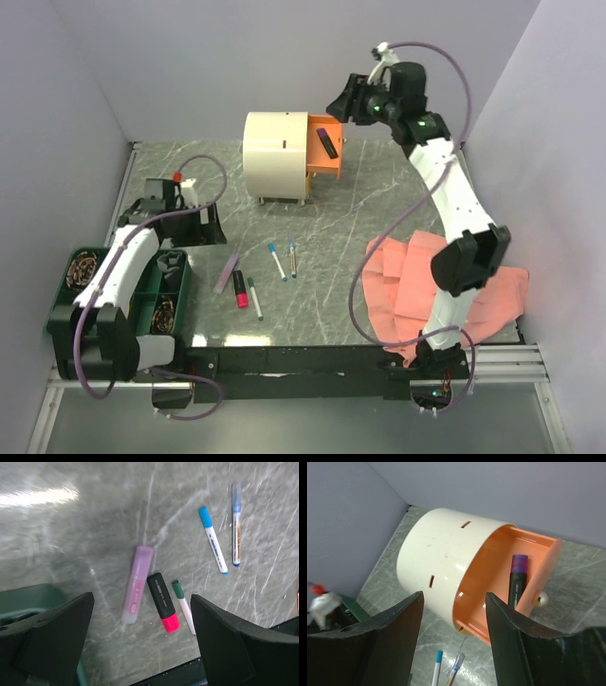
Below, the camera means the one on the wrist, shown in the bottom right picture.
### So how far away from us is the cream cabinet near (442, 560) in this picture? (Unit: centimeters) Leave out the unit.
30.1

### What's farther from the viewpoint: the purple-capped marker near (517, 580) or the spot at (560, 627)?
spot at (560, 627)

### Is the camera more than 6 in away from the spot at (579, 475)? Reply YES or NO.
YES

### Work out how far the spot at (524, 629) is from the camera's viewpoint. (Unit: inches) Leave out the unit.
2.9

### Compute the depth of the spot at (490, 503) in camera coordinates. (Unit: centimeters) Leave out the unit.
50.6

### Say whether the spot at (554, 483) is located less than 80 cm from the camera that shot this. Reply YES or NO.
YES

